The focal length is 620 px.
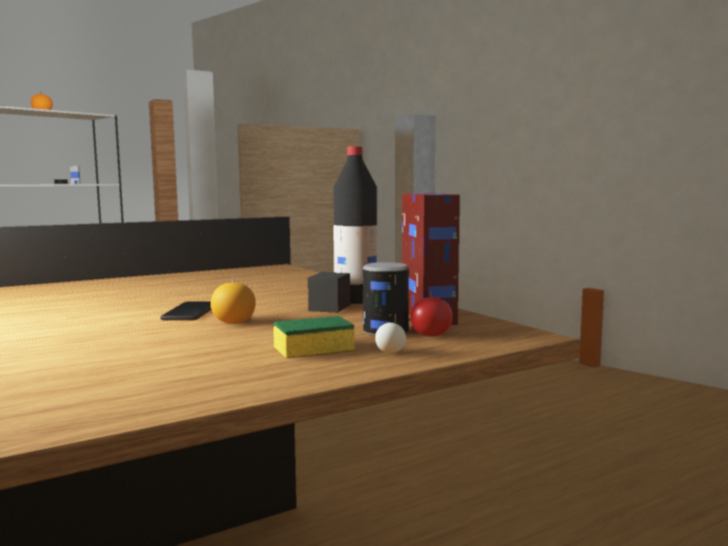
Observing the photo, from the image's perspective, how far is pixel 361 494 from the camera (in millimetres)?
2048

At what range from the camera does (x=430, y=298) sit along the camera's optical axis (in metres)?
0.959

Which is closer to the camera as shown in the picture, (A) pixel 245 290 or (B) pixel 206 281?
(A) pixel 245 290

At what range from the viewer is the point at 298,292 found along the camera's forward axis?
1365 millimetres

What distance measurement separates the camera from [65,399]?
69.6cm

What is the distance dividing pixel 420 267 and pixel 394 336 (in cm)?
21.5

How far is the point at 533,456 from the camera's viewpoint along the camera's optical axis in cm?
232.5

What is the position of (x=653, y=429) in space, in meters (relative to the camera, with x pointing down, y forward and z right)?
(0.654, 2.564, 1.208)

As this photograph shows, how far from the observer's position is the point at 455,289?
40.80 inches

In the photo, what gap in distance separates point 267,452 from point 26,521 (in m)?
0.653

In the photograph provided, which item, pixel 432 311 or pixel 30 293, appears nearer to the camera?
pixel 432 311

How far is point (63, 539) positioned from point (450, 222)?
1342mm

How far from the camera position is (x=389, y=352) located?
864 millimetres

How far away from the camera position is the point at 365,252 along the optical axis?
1222 millimetres

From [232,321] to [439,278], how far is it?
1.176 ft

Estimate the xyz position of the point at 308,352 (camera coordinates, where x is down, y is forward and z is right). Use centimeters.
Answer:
(11.1, 86.0, -7.7)

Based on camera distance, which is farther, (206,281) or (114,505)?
(114,505)
